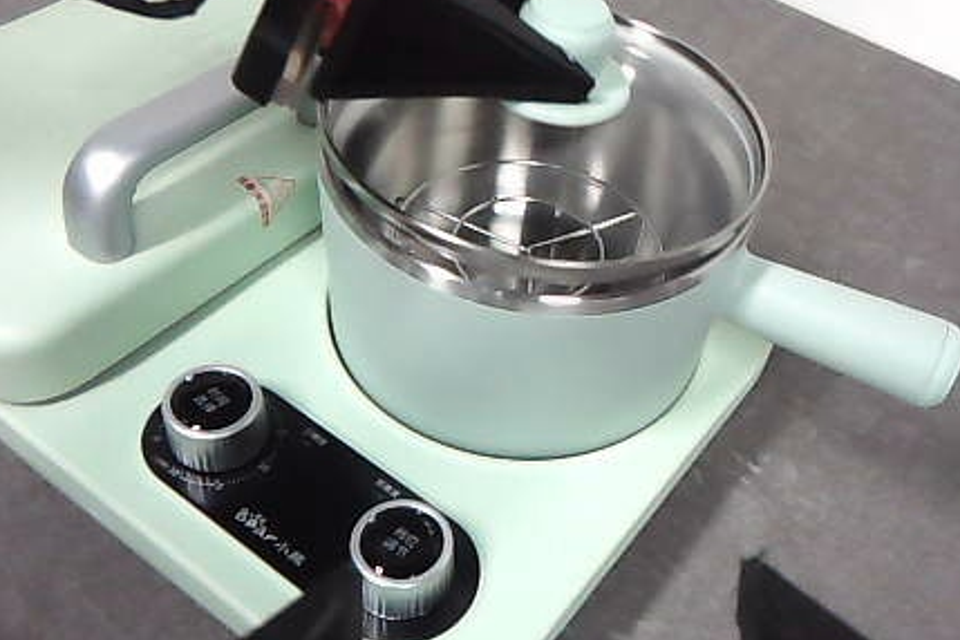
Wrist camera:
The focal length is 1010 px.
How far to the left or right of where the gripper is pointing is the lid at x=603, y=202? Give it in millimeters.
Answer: My estimate is 22 mm right.
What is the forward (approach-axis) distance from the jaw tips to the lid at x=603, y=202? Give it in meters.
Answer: 0.299 m from the fingertips.
